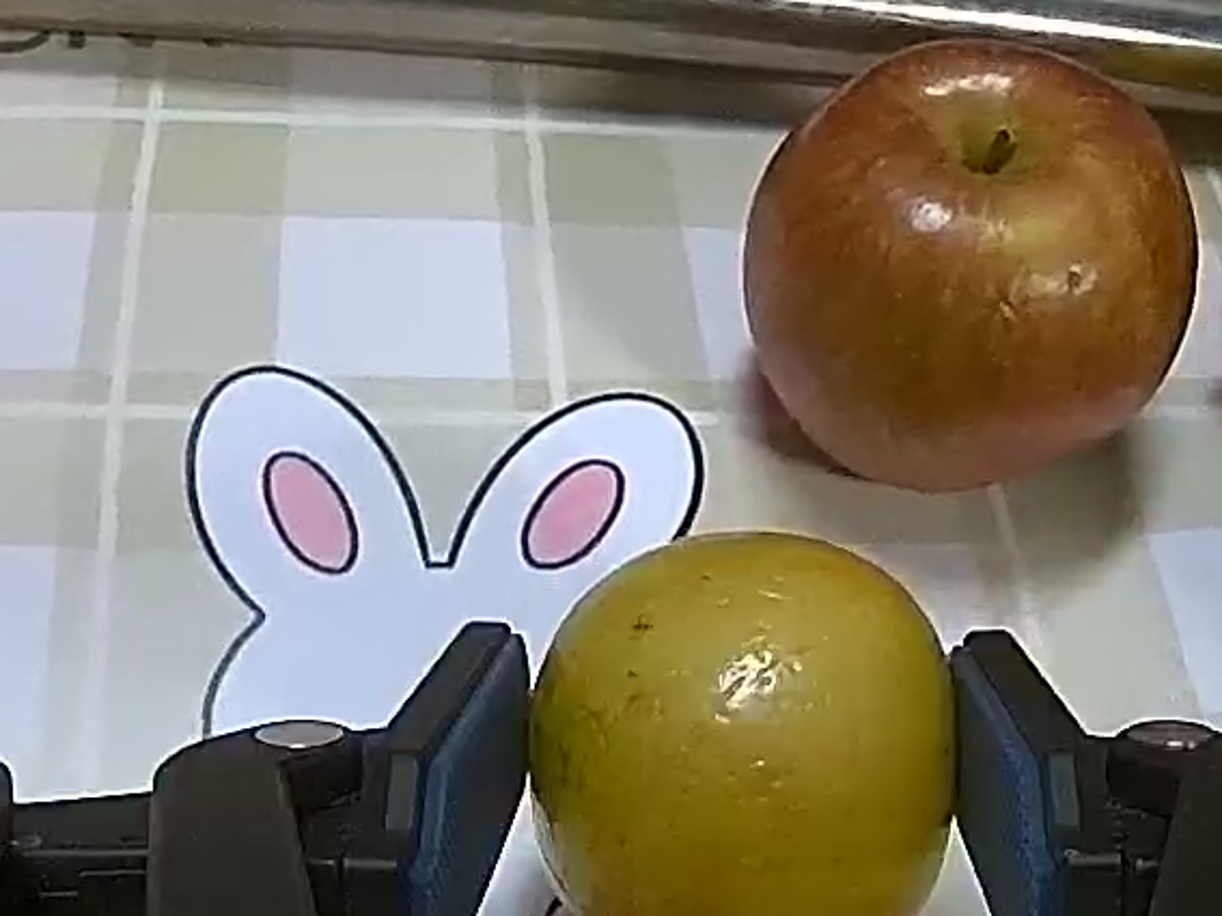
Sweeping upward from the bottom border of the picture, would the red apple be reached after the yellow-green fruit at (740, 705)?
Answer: yes
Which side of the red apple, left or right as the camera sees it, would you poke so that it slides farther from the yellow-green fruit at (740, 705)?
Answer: left
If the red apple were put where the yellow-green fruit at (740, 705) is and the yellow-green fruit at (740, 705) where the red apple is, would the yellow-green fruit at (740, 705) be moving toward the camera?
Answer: no
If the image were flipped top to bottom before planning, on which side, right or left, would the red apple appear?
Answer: right
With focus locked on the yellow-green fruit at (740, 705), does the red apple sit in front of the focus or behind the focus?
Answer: behind the focus
